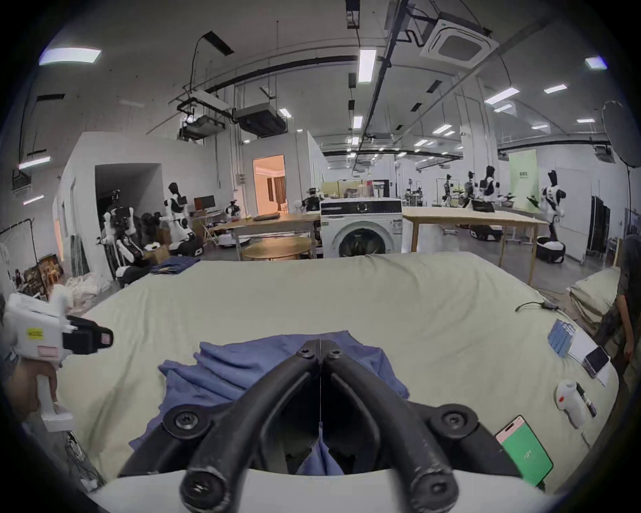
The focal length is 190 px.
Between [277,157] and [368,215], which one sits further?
[277,157]

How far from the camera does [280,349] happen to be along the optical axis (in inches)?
15.13

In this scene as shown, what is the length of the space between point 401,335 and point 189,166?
242.20 inches

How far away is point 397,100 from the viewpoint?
593.0 centimetres

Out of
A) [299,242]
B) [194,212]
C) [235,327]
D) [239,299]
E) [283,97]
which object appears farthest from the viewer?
[283,97]

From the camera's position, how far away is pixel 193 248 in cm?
317.2

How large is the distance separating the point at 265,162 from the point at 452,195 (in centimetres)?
629.0

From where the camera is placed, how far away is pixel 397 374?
30.7 centimetres

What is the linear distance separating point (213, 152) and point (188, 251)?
3928 mm

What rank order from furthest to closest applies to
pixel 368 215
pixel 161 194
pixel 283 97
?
pixel 283 97
pixel 161 194
pixel 368 215

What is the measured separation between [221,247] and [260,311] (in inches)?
154.24

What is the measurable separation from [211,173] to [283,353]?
650.5 cm

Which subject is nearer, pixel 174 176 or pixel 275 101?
pixel 174 176

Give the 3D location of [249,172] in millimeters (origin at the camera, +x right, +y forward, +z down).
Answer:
(-2394, 5847, -2845)

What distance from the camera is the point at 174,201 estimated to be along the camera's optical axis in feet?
9.430

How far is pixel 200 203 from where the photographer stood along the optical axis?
4.543 metres

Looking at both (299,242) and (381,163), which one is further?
(381,163)

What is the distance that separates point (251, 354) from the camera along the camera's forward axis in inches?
14.14

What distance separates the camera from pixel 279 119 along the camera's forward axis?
4.812m

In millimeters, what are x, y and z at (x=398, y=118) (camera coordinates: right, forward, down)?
(3428, 6651, -6054)

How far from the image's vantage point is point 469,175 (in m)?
3.710

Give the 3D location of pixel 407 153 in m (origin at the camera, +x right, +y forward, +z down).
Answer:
(3.539, 6.599, -4.183)

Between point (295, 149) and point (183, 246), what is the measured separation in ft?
14.720
